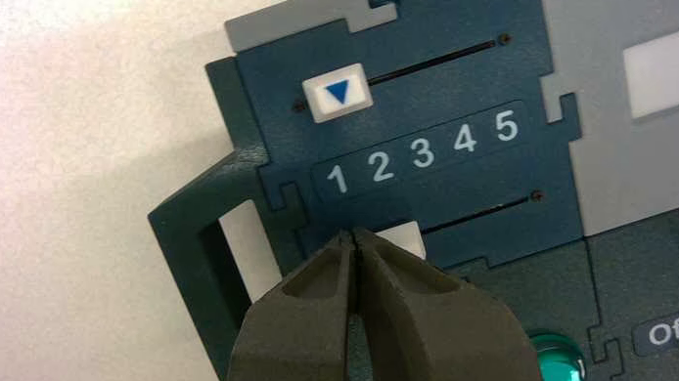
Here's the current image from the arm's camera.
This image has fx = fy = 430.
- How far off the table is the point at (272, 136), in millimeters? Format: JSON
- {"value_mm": 88}
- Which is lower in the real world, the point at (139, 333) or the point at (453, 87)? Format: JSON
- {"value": "point at (139, 333)"}
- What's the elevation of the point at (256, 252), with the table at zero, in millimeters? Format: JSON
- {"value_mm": 0}
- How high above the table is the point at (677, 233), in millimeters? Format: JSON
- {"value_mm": 88}
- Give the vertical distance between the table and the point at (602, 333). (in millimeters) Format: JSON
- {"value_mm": 88}
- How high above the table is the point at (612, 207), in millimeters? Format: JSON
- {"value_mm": 88}
